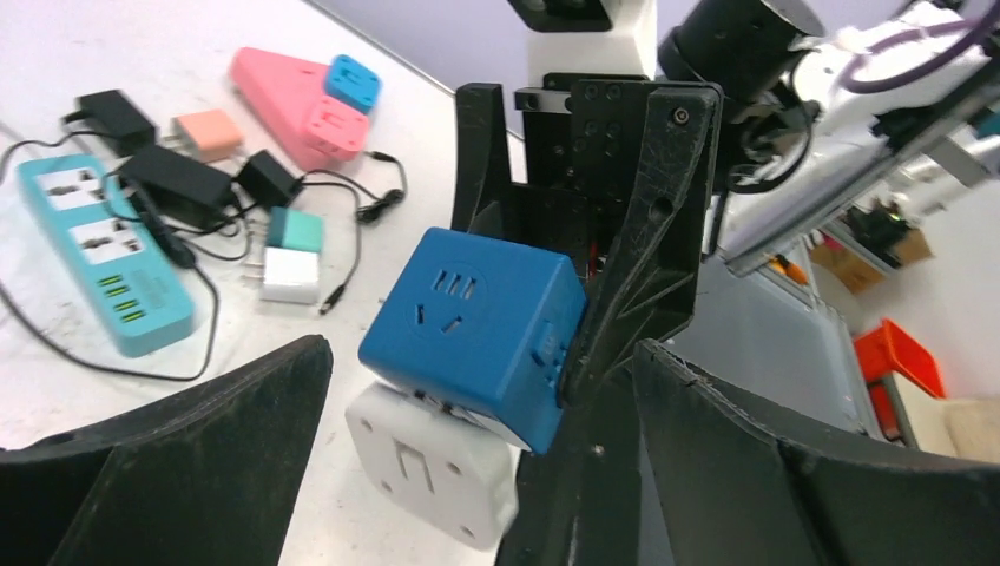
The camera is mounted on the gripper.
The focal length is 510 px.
- If I stand where the camera is, which way do I move my hand to go from the black adapter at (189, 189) to the blue plastic cube socket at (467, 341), left or right?
= right
- For which would a laser rangefinder at the camera measure a shorter light flight time: the teal power strip or the blue plastic cube socket?
= the blue plastic cube socket
- A stop to keep the black adapter from being dragged toward the gripper should go on which side of the black adapter, left or right, in the camera's view?
= right
- To touch the blue plastic cube socket, would the camera have to travel farther than the black adapter is from it?
= no
- To stop the blue plastic cube socket from being pushed sideways into the teal power strip, which side of the blue plastic cube socket should a stopper go on, right or left, as the camera sees it?
= left
- Which of the image's two halves, left or right, should you print if you want the pink socket block at (317, 130) in the print?
= left
